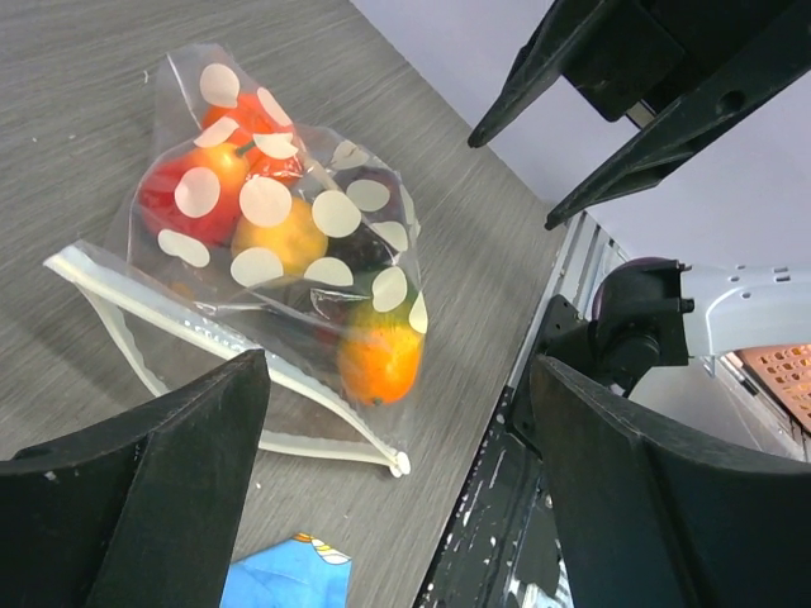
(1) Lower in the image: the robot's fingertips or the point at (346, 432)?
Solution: The point at (346, 432).
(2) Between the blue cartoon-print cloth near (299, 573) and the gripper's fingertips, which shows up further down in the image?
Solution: The blue cartoon-print cloth near (299, 573).
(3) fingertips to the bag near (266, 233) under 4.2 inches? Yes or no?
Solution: No.
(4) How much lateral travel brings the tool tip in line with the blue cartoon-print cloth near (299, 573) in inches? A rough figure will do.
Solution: left by 2
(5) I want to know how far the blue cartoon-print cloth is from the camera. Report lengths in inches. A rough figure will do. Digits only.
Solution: 11
